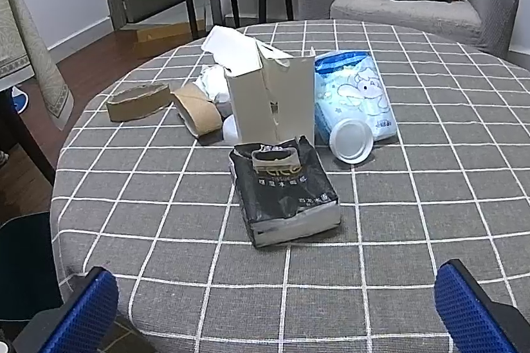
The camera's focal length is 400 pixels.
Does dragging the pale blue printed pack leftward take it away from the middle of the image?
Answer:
No
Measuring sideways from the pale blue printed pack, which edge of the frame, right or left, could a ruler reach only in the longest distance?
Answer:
Left
